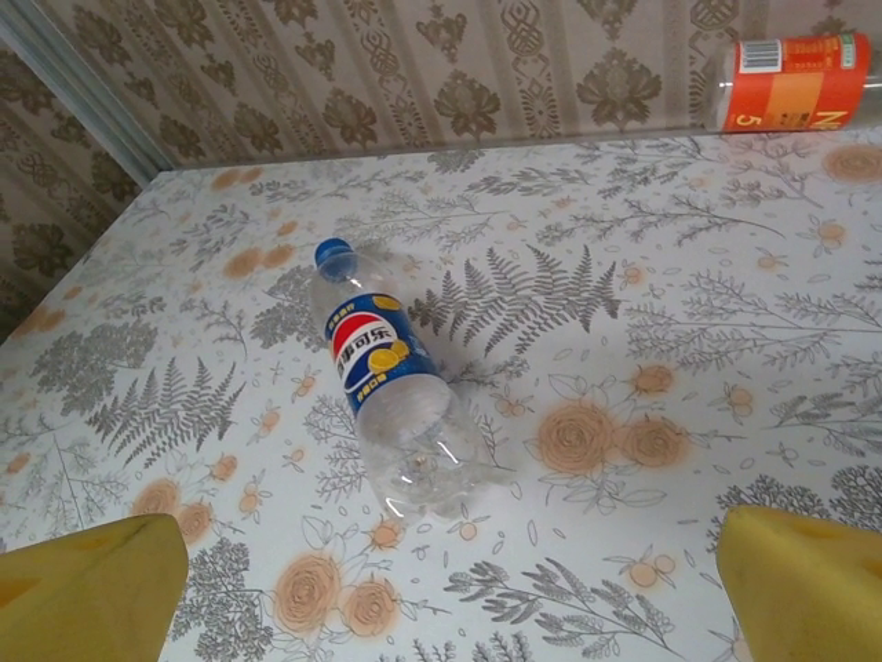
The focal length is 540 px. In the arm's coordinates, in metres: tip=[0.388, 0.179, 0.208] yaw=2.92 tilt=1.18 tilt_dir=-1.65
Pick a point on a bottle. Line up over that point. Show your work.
Bottle: pixel (382, 374)
Going straight down, the gripper lands: below the image
Offset right in the image ≈ -0.079 m
Offset up in the image ≈ 0.142 m
Image right, in the arm's axes = (cos(yaw), sin(yaw)) = (cos(2.92), sin(2.92)) = (-0.976, 0.220)
Image up, in the arm's axes = (-sin(yaw), cos(yaw)) = (-0.220, -0.976)
Move = offset right * image right + offset up * image up = -0.079 * (-0.976, 0.220) + 0.142 * (-0.220, -0.976) = (0.046, -0.156) m
Goal = tip + move = (0.388, 0.179) + (0.046, -0.156) = (0.434, 0.023) m
Length of the move = sqrt(0.046^2 + (-0.156)^2) = 0.163 m
Lined up already (within 0.02 m)? 0.163 >= 0.02, so no
